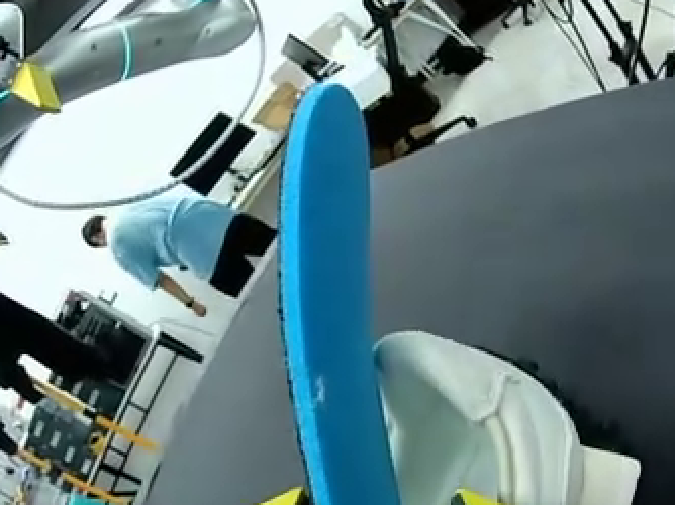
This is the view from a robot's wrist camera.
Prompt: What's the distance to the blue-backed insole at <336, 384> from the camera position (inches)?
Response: The blue-backed insole at <336, 384> lies at roughly 4.1 in from the camera.

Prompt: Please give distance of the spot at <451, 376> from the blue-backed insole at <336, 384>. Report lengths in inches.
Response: The real-world distance between the spot at <451, 376> and the blue-backed insole at <336, 384> is approximately 1.5 in.

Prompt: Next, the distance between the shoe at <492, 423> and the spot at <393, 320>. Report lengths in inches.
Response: From the shoe at <492, 423> to the spot at <393, 320> it is 10.3 in.

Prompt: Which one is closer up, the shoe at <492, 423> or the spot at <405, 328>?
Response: Of the shoe at <492, 423> and the spot at <405, 328>, the lower depth value goes to the shoe at <492, 423>.

